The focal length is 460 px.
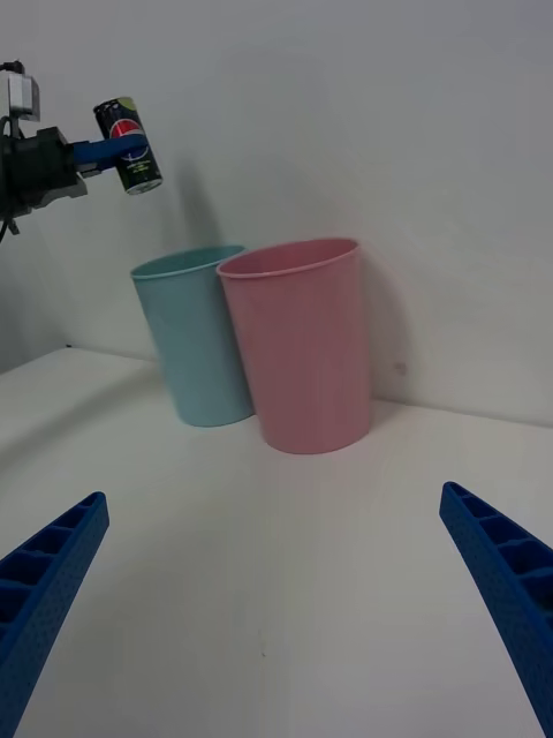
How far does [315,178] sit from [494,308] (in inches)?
10.21

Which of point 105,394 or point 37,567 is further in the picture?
point 105,394

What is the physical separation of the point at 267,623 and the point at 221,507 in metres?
0.150

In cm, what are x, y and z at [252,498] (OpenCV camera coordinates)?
(-2.0, 13.5, 48.5)

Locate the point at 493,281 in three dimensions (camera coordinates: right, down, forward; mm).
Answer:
(235, -96, 476)

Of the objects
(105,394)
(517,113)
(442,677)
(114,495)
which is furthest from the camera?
(105,394)

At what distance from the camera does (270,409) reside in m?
0.536

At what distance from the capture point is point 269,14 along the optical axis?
1.624 ft

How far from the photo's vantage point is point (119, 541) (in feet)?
1.503

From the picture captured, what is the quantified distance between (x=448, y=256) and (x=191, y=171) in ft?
1.278

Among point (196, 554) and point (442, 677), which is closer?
point (442, 677)

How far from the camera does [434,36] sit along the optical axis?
1.350 feet

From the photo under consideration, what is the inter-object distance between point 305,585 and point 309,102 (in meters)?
0.505

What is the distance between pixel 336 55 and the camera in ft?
1.546

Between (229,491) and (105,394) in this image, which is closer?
(229,491)

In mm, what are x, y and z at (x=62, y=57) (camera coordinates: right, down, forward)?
(-333, -503, 714)

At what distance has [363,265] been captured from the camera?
55.9cm

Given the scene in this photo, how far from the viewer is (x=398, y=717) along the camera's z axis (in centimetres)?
27.7

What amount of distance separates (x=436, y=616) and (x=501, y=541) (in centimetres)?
25.3

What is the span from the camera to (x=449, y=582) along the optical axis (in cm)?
35.3

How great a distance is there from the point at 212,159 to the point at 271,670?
603 millimetres

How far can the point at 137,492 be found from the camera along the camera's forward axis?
0.527m

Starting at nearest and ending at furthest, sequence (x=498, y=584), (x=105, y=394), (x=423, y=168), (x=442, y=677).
(x=498, y=584) → (x=442, y=677) → (x=423, y=168) → (x=105, y=394)
